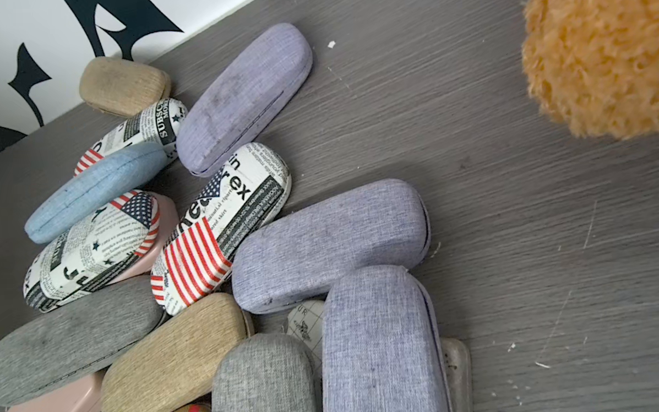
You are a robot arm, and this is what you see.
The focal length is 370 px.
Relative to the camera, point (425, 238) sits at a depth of 231 millimeters.
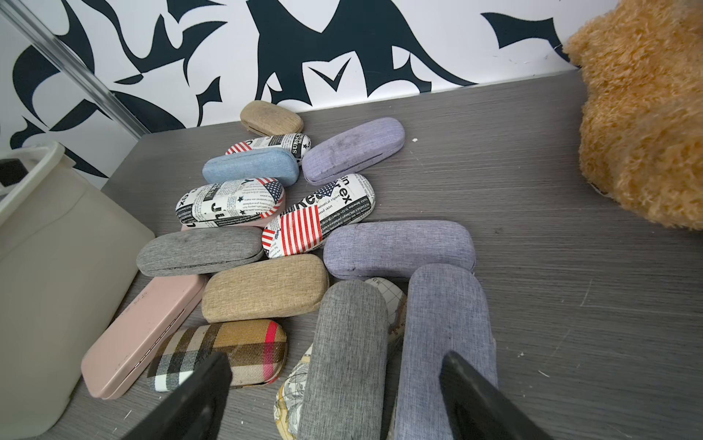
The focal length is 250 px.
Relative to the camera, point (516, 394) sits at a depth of 200 millimeters.
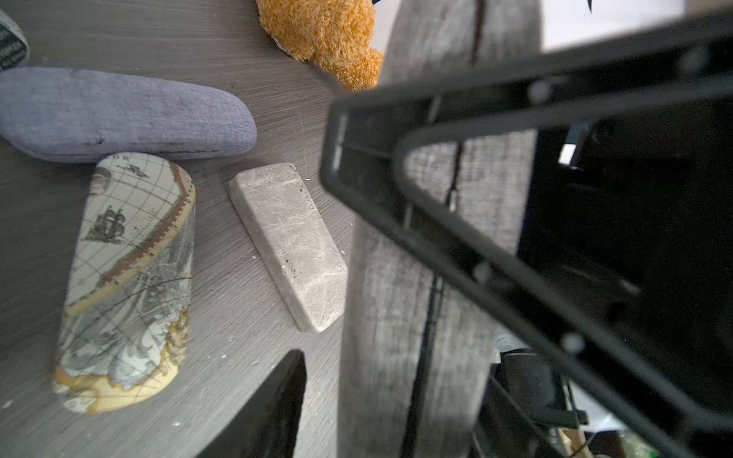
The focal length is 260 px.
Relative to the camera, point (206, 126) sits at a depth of 225 millimeters.
